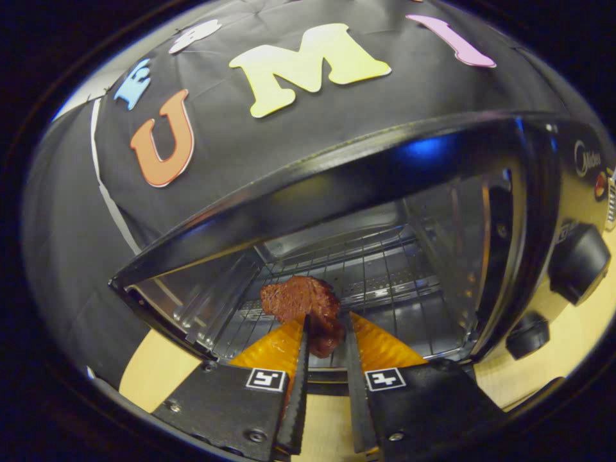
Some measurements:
Q1. I'd like the distance from the camera to the point at column 289, row 361. (Unit: millimeters) Number only.
A1. 77

Q2. What's the depth of the point at column 362, row 337 in this frame? (Unit: millimeters) Number only.
A2. 98

Q3. How far away does the point at column 323, row 144 sit from the point where this was shot? (Unit: millimeters) Number only.
A3. 421

Q4. If I drew a straight line from the point at column 362, row 337 to the point at column 371, row 348, how long would it be? (Unit: millimeters) Number only.
A4. 13

Q5. in the picture how much farther away the point at column 350, row 322 is than the point at column 255, row 355
(Unit: millimeters) Number only.
A5. 40

Q6. Between the point at column 350, row 322 and the point at column 323, row 144, how far is it? (Unit: millimeters) Number only.
A6. 415

Q7. Looking at this photo, what's the depth of the point at column 246, row 88? (Unit: millimeters) Number only.
A7. 383

Q8. Given 50 millimeters, is the point at column 371, row 348 nearer the camera than that? Yes or no?
A8. no

